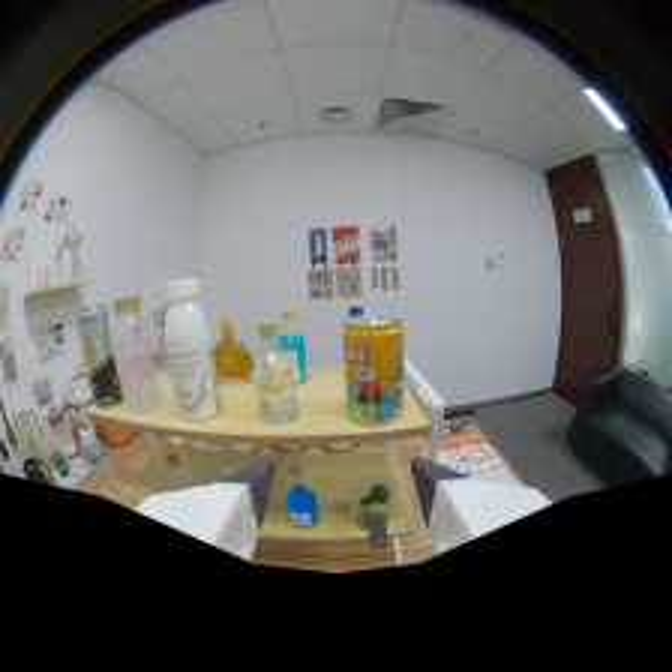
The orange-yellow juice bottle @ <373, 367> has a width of 5.0 centimeters.
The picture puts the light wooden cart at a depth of 24.0 centimeters.
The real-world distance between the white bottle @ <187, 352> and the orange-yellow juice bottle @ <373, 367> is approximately 17.7 centimeters.
